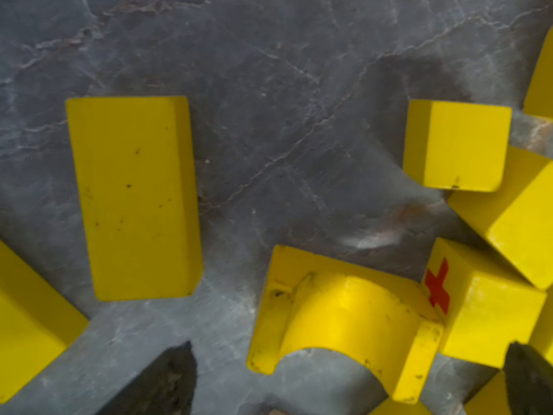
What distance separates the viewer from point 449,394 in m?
0.152

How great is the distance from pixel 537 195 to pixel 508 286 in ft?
0.095

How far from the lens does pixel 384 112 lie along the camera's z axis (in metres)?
0.119

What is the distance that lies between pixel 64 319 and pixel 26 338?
0.42 inches

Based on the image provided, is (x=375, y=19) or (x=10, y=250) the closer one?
(x=375, y=19)

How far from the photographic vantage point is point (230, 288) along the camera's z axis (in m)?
0.144

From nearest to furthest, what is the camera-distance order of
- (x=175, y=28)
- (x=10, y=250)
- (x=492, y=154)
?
(x=492, y=154), (x=175, y=28), (x=10, y=250)

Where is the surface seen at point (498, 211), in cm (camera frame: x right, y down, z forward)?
(6.7, 0.1, 9.8)

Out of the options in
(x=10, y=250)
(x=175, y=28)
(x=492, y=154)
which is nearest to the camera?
(x=492, y=154)

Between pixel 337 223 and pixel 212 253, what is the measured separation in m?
0.047

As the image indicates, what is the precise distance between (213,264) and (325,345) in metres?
0.050

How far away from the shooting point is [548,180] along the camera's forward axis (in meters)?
0.093

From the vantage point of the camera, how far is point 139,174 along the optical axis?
117 mm

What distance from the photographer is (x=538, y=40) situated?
0.107m

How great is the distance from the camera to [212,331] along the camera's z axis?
0.493 ft

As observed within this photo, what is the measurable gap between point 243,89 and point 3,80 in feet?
0.245

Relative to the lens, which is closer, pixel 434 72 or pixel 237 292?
pixel 434 72

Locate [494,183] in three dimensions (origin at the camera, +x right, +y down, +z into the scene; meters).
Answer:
(0.066, -0.006, 0.099)

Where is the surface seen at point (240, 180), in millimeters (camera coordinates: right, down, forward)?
(-11, -10, 131)

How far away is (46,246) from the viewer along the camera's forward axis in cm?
14.4

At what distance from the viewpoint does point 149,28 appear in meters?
0.118

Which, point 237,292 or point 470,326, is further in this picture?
point 237,292

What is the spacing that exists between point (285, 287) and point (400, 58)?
80 mm
